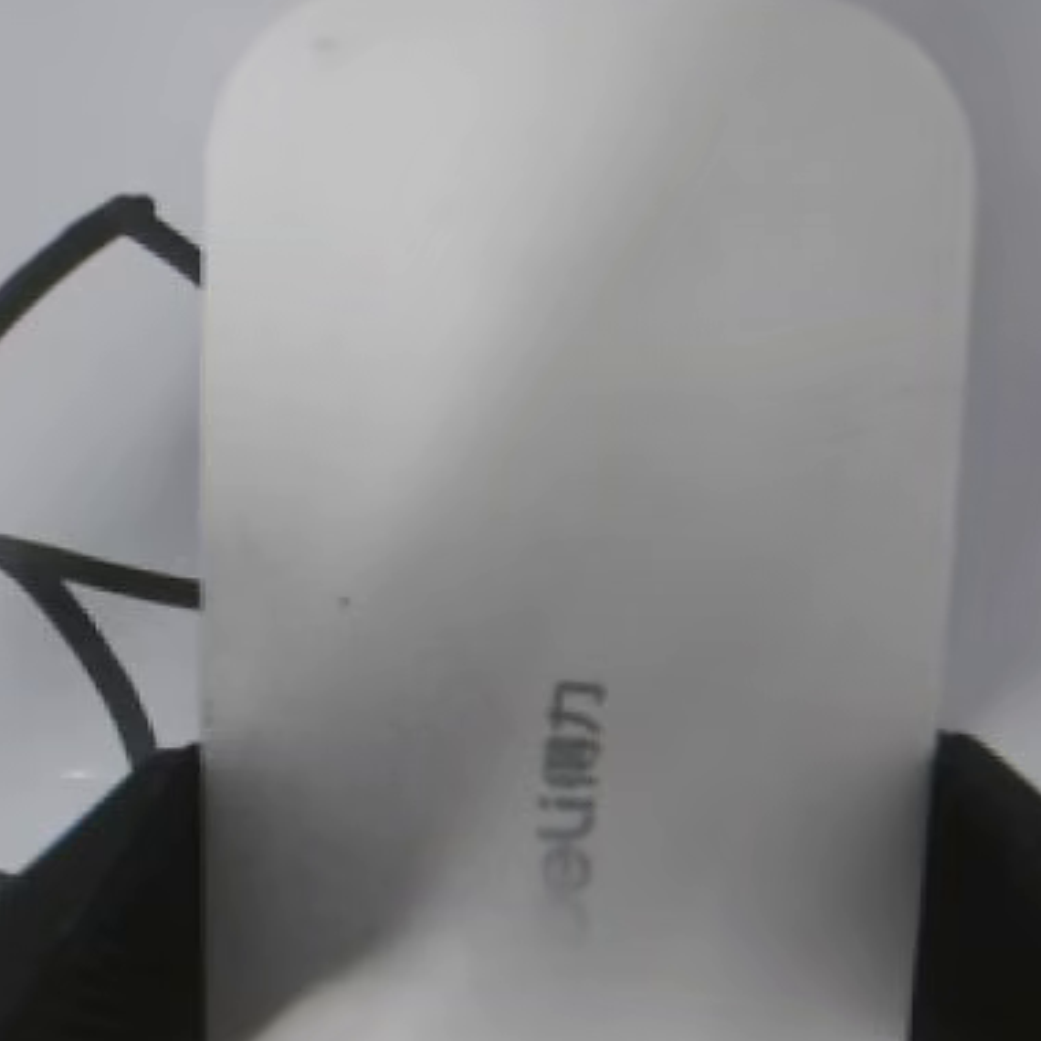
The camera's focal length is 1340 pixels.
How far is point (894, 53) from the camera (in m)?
0.105
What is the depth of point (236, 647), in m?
0.108
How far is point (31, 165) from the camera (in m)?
0.142
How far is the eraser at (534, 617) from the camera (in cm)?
10.8
